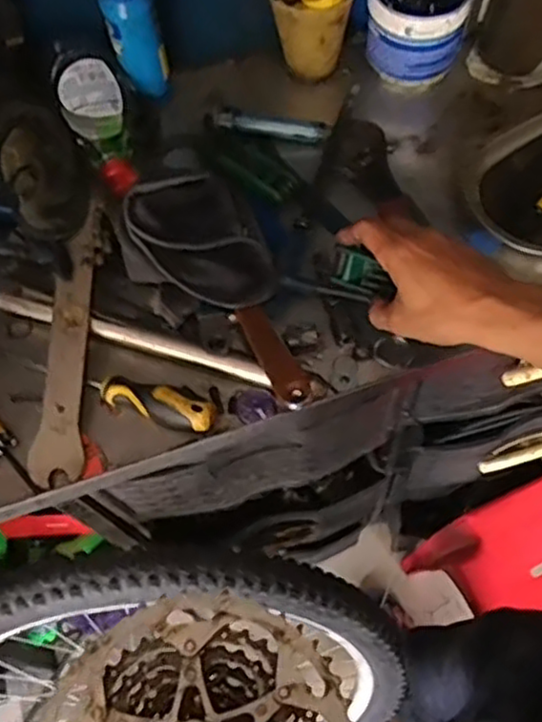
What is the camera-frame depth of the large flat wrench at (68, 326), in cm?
62.3
